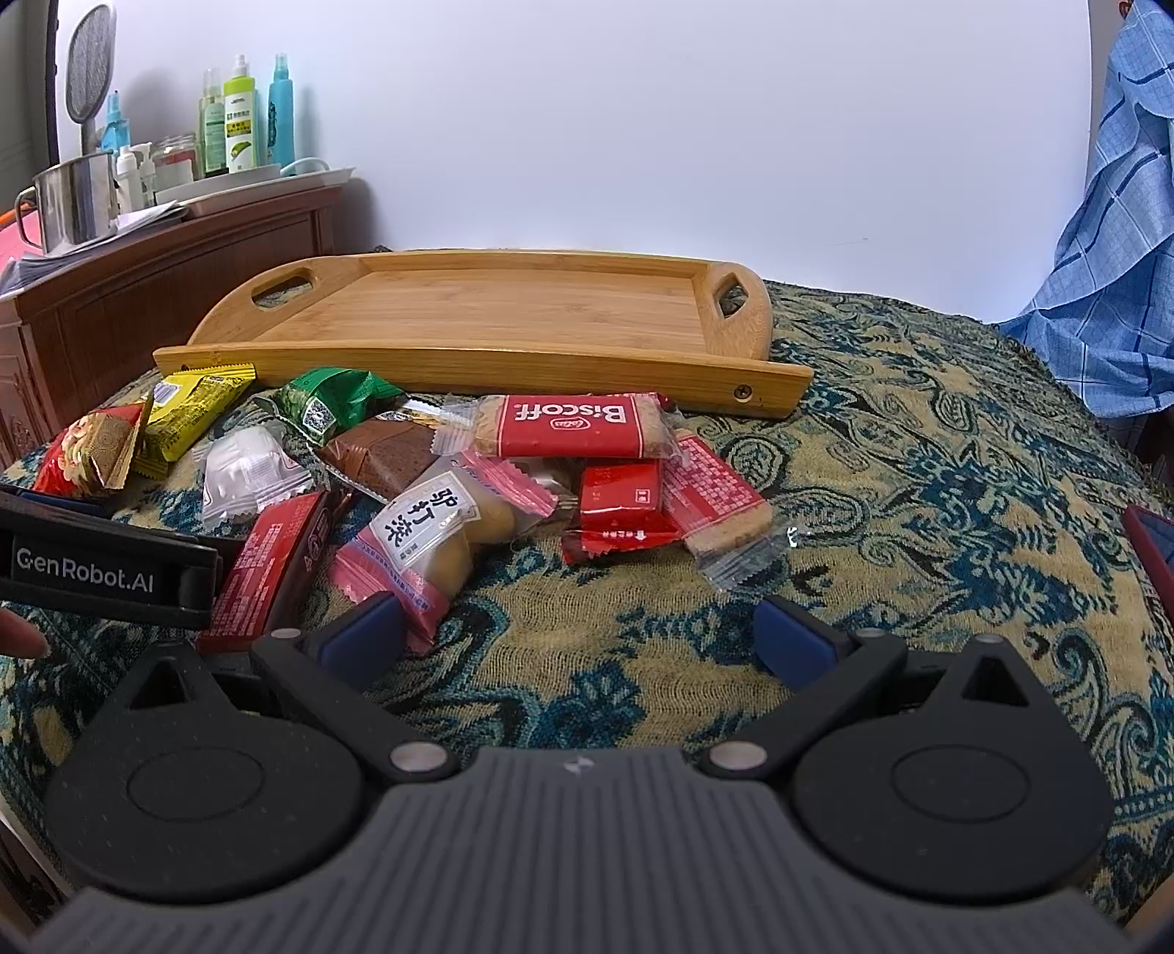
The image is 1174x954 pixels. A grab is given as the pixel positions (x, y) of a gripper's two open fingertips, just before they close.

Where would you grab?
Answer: [[442, 434], [675, 439]]

